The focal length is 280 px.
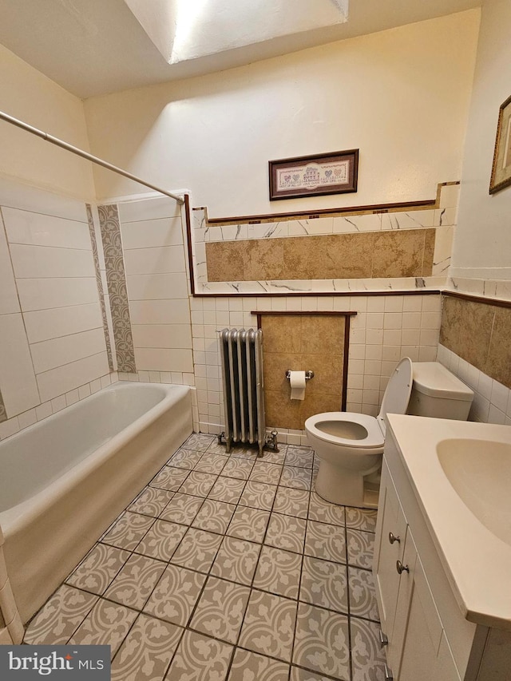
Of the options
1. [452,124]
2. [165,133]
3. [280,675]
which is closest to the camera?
[280,675]

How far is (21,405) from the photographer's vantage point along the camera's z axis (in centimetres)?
165

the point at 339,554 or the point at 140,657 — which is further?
the point at 339,554

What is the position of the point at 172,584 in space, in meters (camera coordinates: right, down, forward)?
(-0.35, 1.03, 1.18)

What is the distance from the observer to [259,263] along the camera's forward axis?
1882 millimetres

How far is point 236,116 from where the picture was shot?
1.74 meters

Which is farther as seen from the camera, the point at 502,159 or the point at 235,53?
the point at 235,53

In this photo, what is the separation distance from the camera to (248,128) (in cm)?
174

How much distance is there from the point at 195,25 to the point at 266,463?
263cm

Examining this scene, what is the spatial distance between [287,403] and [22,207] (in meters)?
2.05

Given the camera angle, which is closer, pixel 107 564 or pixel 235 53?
pixel 107 564

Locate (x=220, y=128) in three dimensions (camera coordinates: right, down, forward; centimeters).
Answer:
(-22, -134, 178)

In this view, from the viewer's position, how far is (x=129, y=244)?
2090 millimetres

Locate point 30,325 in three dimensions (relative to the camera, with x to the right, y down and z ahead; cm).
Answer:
(-136, -9, 170)

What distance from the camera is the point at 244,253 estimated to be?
6.20 ft

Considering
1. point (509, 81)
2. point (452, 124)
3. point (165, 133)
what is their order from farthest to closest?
point (165, 133)
point (452, 124)
point (509, 81)

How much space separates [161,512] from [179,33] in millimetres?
2691

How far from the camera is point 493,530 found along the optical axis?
2.28 feet

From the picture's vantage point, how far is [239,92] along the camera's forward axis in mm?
1716

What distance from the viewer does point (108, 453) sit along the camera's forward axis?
1.43 meters

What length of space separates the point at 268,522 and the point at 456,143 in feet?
7.29

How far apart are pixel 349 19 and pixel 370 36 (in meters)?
0.17

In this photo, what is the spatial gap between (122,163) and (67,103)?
0.48 m
